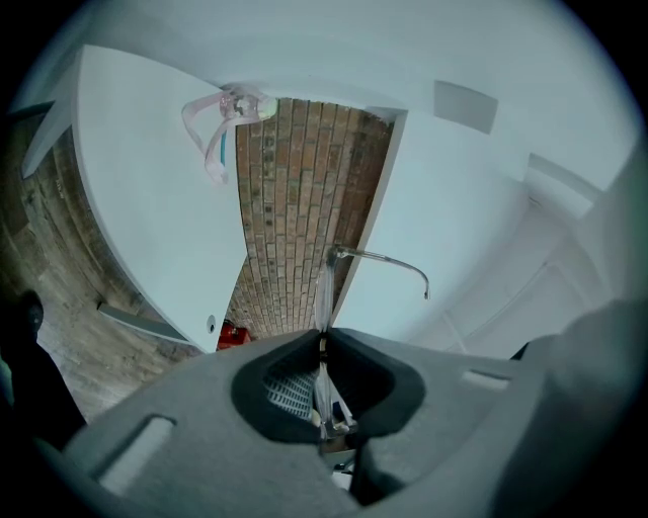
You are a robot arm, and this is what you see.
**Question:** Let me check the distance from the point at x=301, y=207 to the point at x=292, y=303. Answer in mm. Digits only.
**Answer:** 907

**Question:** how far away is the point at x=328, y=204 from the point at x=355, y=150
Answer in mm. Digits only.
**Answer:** 303

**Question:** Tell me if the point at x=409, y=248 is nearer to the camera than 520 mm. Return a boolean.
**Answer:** false

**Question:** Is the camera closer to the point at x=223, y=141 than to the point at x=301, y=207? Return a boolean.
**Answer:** true

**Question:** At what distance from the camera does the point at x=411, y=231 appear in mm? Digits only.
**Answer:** 773

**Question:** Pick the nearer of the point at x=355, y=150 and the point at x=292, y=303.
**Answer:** point at x=355, y=150

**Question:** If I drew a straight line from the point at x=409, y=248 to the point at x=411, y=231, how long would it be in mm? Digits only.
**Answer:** 132

